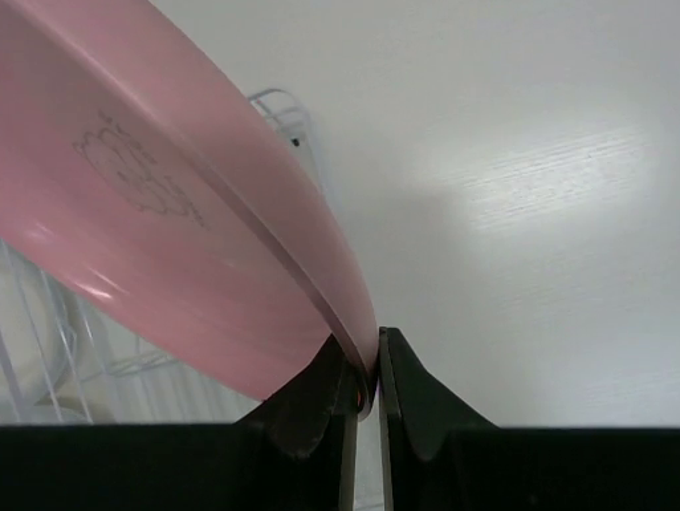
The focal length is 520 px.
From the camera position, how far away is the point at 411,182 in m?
0.480

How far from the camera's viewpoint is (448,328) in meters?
0.485

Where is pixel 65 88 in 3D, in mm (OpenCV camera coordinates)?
(-69, -42, 135)

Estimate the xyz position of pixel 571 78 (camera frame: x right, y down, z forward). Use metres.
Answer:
(0.204, -0.155, 0.444)

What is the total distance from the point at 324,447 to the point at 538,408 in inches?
18.06

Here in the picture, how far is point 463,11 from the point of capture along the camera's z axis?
458 mm

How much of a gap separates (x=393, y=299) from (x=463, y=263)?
0.074m

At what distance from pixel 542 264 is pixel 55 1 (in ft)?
1.468

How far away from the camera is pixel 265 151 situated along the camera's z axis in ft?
0.327

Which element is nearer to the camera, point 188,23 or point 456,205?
point 456,205

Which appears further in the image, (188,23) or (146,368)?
(146,368)

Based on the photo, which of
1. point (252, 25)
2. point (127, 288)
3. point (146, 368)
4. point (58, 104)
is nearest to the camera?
point (58, 104)

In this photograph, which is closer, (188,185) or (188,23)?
(188,185)

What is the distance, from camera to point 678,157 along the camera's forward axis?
43.3cm

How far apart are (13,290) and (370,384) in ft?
1.833

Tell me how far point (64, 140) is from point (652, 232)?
1.496ft

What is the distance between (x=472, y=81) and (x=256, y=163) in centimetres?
41.2

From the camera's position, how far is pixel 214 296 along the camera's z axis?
0.207m

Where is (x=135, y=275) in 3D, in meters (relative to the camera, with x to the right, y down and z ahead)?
(-0.083, 0.008, 0.217)

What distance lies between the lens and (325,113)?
490 mm

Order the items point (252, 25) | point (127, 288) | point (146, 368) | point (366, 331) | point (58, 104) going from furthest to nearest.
point (146, 368), point (252, 25), point (127, 288), point (58, 104), point (366, 331)

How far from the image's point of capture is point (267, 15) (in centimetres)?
49.4

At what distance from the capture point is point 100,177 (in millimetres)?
174
